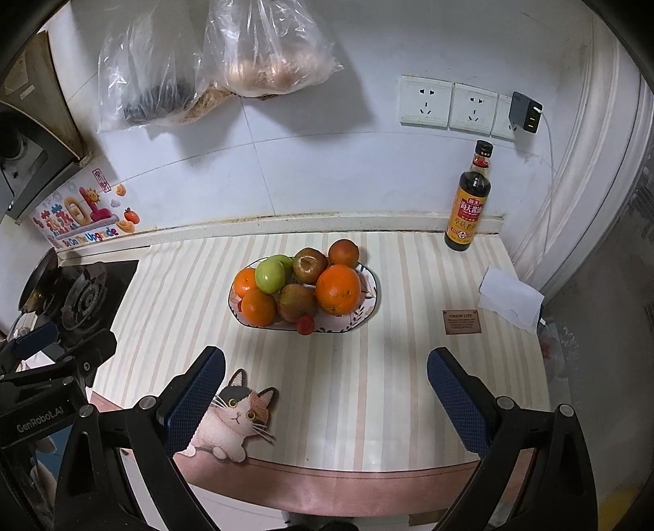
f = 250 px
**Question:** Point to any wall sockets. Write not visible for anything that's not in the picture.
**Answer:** x=449, y=107

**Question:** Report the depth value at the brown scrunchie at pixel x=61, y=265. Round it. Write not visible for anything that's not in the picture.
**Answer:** not visible

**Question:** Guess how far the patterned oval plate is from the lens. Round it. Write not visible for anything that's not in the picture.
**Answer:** 42 cm.

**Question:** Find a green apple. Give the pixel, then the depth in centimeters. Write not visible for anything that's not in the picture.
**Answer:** x=269, y=276, 40 cm

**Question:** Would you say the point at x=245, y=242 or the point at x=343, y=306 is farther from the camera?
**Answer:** The point at x=245, y=242.

